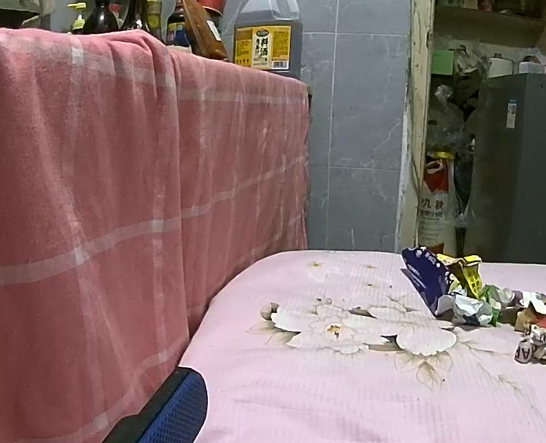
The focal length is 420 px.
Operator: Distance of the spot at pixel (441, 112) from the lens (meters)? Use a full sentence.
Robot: In this image, the depth of the spot at pixel (441, 112) is roughly 1.734 m.
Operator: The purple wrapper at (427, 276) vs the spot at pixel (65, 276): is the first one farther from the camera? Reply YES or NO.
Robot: YES.
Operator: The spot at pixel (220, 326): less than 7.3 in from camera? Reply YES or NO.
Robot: NO.
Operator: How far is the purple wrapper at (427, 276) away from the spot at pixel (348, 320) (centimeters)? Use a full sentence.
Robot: The spot at pixel (348, 320) lies at a distance from the purple wrapper at (427, 276) of about 13.2 cm.
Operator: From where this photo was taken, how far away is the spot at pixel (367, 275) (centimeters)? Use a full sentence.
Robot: Along the camera's viewing axis, the spot at pixel (367, 275) is 48.1 cm out.
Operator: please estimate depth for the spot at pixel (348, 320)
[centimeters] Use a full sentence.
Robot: The camera is separated from the spot at pixel (348, 320) by 37.4 cm.
